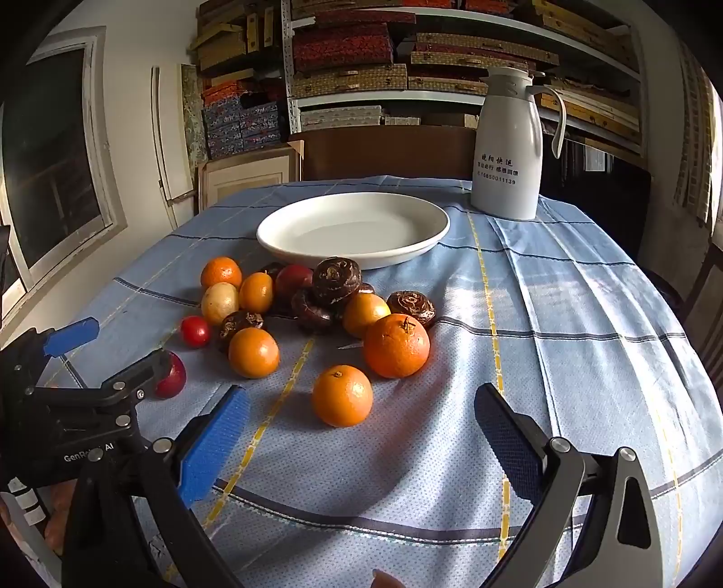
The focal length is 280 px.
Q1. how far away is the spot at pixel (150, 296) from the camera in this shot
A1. About 306 millimeters

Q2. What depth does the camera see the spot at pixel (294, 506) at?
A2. About 119 millimeters

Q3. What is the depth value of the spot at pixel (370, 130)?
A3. About 1098 millimeters

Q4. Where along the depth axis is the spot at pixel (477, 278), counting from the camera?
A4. About 290 millimeters

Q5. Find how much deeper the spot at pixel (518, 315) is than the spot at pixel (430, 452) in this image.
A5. About 95 millimeters

